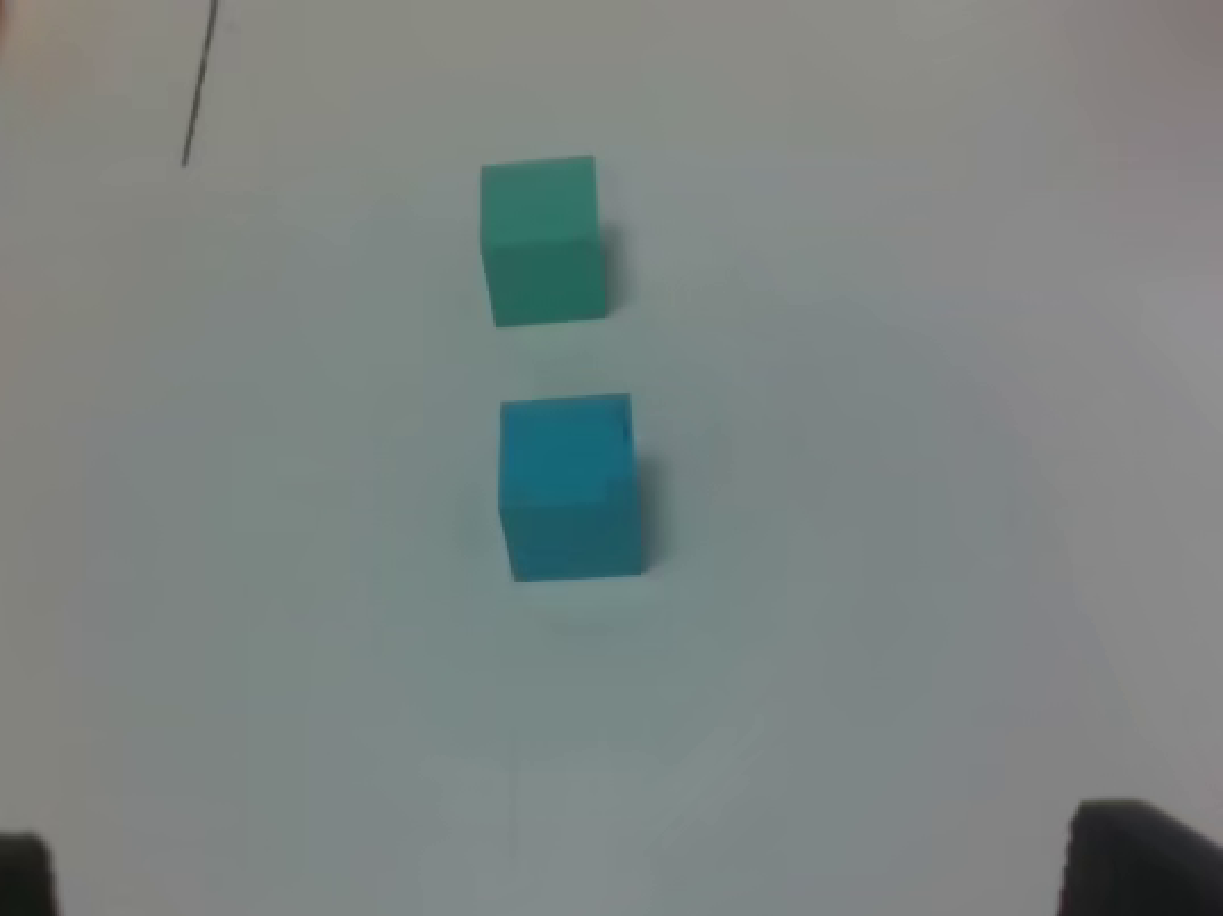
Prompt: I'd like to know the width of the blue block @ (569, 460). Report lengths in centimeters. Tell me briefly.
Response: roughly 3.8 centimetres

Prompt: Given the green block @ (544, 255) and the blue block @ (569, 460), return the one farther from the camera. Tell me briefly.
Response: Probably the green block.

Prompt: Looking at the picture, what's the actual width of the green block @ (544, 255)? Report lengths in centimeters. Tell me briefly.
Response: 3.7 centimetres wide.

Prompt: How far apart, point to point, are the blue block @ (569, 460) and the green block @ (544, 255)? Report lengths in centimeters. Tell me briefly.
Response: Roughly 9.2 centimetres in a straight line.

